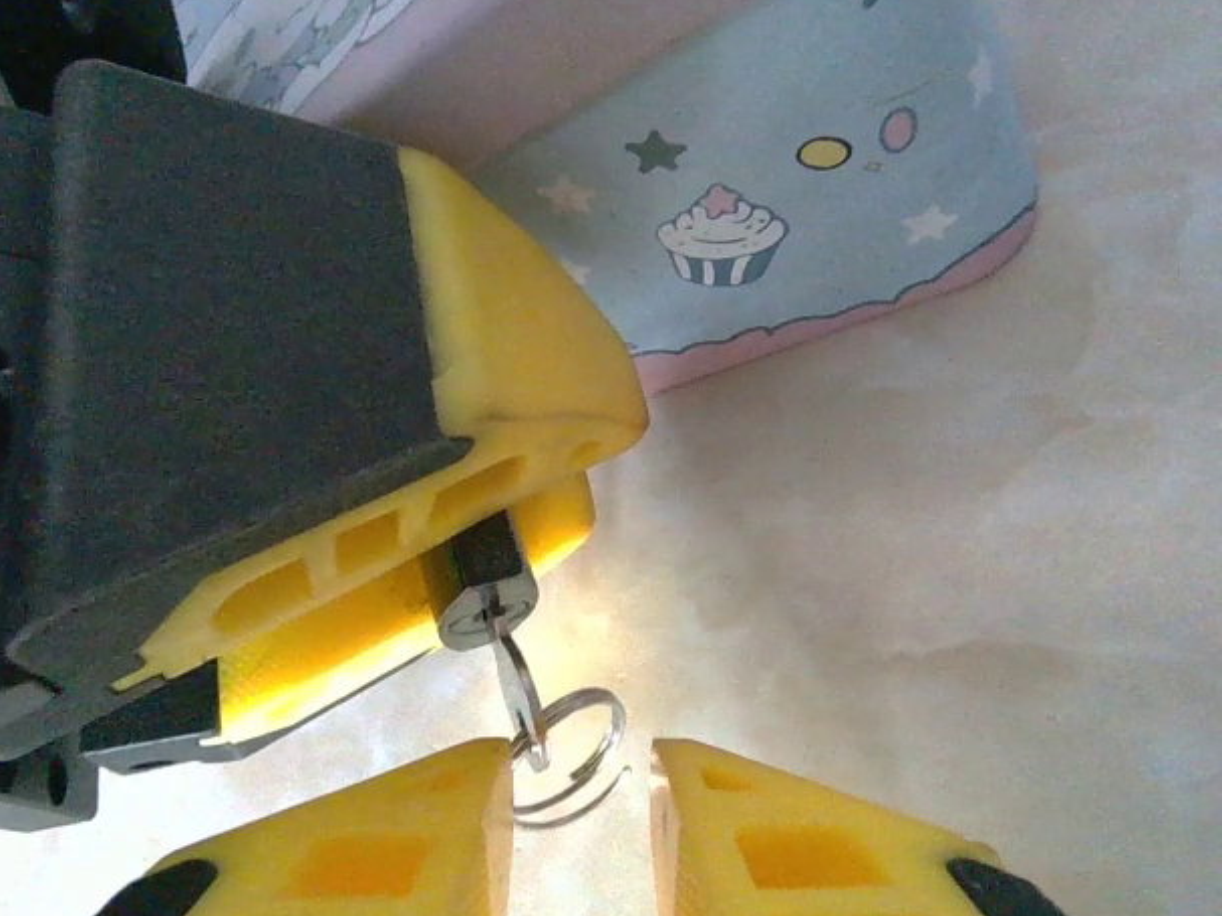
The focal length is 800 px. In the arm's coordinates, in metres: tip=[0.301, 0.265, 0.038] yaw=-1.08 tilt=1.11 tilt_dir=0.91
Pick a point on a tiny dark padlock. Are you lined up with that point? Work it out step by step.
Tiny dark padlock: at (474, 588)
Spot straight below the gripper: (706, 801)
Gap right in the picture: about -0.008 m
Gap up in the picture: about 0.023 m
Picture right, in the arm's axes = (cos(yaw), sin(yaw)) = (cos(-1.08), sin(-1.08)) = (0.471, -0.882)
Picture up, in the arm's axes = (-sin(yaw), cos(yaw)) = (0.882, 0.471)
Move = gap right * picture right + gap up * picture up = -0.008 * (0.471, -0.882) + 0.023 * (0.882, 0.471) = (0.017, 0.018) m
Goal = tip + move = (0.301, 0.265) + (0.017, 0.018) = (0.318, 0.283) m
Length of the move = sqrt(0.017^2 + 0.018^2) = 0.025 m
Lined up (within 0.02 m)? 0.025 >= 0.02, so no
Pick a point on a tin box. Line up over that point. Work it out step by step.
Tin box: at (820, 190)
Spot straight below the gripper: (706, 801)
Gap right in the picture: about 0.042 m
Gap up in the picture: about 0.066 m
Picture right, in the arm's axes = (cos(yaw), sin(yaw)) = (cos(-1.08), sin(-1.08)) = (0.471, -0.882)
Picture up, in the arm's axes = (-sin(yaw), cos(yaw)) = (0.882, 0.471)
Move = gap right * picture right + gap up * picture up = 0.042 * (0.471, -0.882) + 0.066 * (0.882, 0.471) = (0.078, -0.006) m
Goal = tip + move = (0.301, 0.265) + (0.078, -0.006) = (0.379, 0.259) m
Length of the move = sqrt(0.078^2 + (-0.006)^2) = 0.078 m
Lined up to begin with (within 0.02 m)? 0.078 >= 0.02, so no
